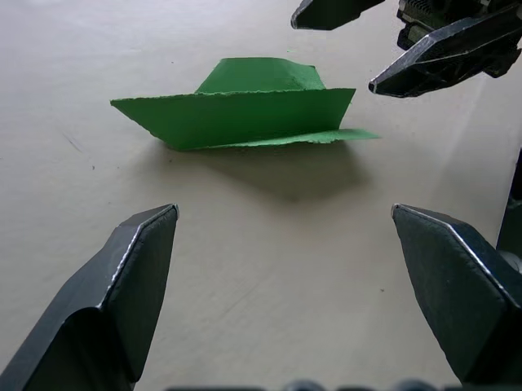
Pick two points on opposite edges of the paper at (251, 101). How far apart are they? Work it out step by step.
True size ≈ 12.5 cm
Opposite edges: (119, 109), (351, 96)
Apparent size = √((351 − 119)² + (109 − 96)²) = 232 px
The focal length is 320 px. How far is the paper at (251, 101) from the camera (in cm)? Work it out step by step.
Depth = focal length × true size ÷ apparent size = 320 × 12.5 ÷ 232 = 17.2 cm
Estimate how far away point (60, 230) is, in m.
0.131
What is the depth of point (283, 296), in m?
0.139
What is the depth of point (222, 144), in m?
0.179
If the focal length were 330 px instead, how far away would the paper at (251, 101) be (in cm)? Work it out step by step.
Depth = focal length × true size ÷ apparent size = 330 × 12.5 ÷ 232 = 17.8 cm
